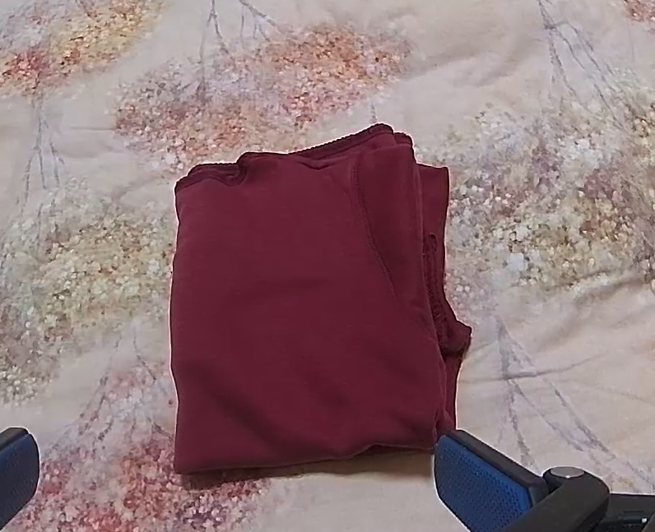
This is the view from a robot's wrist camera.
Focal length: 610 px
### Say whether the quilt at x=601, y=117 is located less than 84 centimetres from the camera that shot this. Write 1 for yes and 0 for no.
1

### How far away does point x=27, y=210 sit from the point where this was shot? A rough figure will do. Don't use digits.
Fifty-seven centimetres

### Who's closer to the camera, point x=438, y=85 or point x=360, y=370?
Point x=360, y=370

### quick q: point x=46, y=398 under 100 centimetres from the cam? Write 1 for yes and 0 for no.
1

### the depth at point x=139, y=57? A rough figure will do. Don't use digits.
Sixty-four centimetres

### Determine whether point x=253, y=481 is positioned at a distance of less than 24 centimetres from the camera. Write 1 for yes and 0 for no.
0

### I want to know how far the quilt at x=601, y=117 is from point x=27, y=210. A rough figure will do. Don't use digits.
Fifty-six centimetres

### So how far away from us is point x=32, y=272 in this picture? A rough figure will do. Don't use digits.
Fifty-three centimetres

